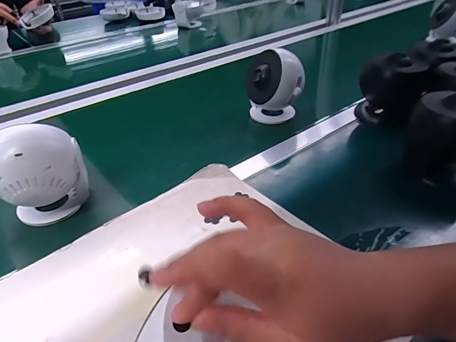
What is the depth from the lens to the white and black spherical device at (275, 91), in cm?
69.9
